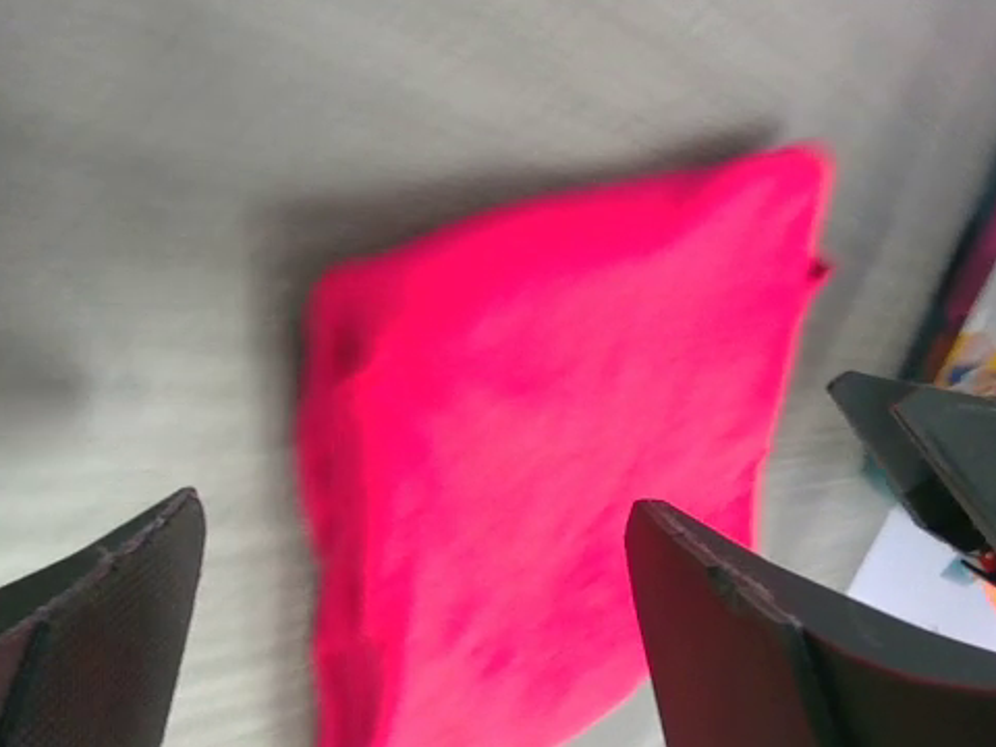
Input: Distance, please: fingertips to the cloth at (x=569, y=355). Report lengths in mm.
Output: 84 mm.
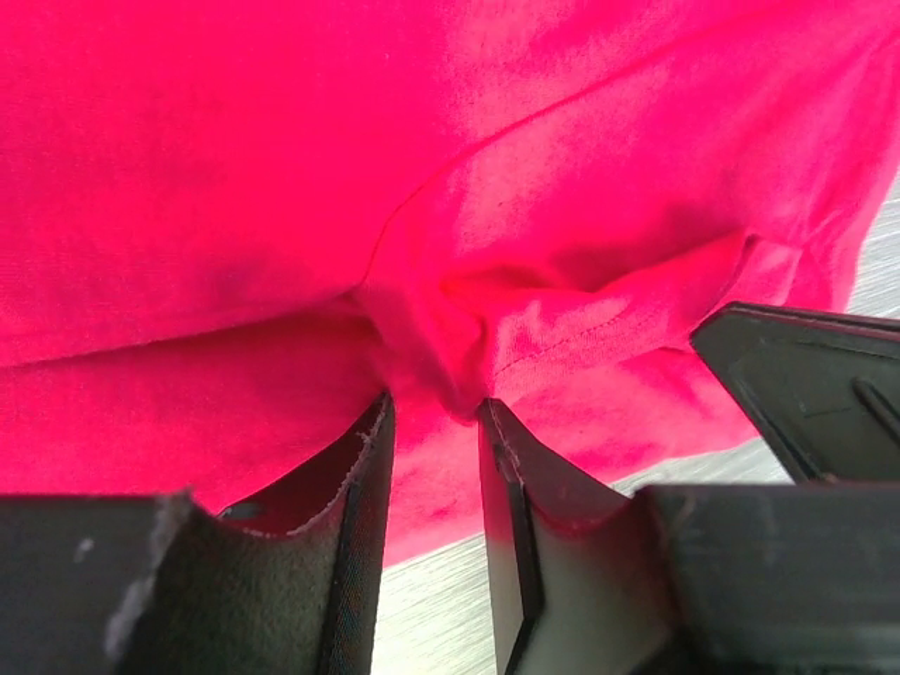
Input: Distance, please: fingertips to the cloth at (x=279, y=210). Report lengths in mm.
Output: 68 mm.
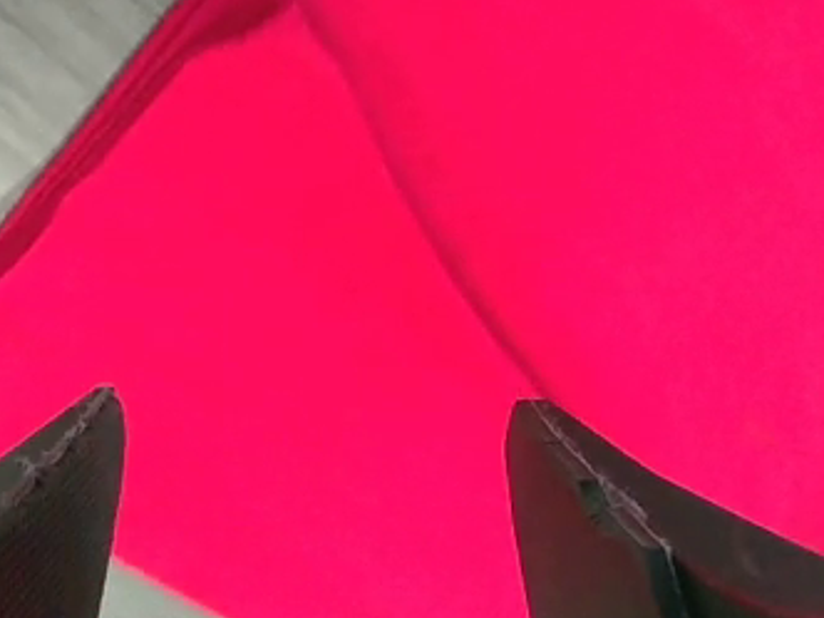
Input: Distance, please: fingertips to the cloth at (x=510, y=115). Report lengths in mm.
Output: 167 mm.
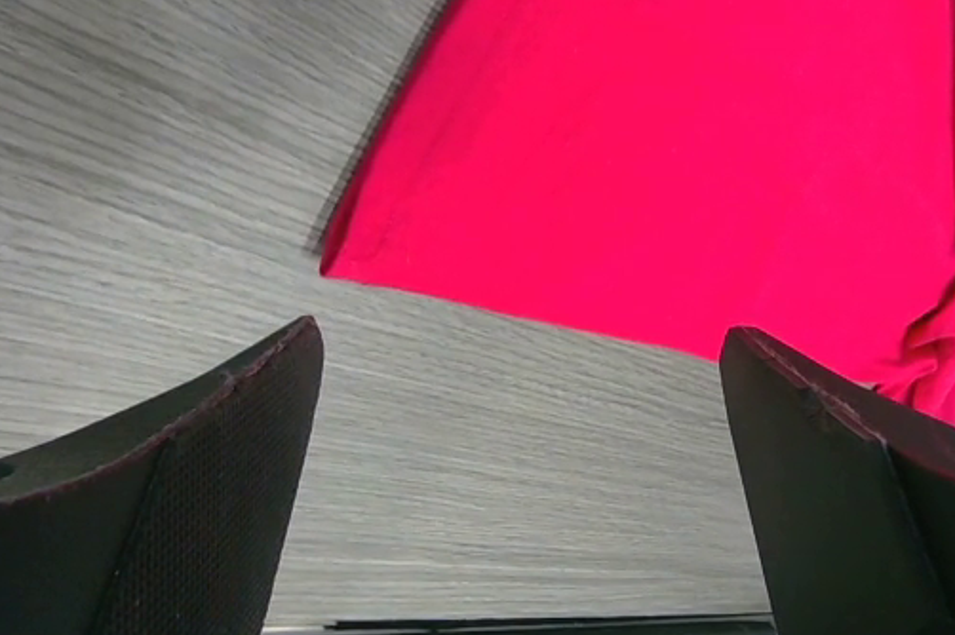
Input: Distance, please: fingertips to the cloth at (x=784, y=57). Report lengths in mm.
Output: 179 mm.
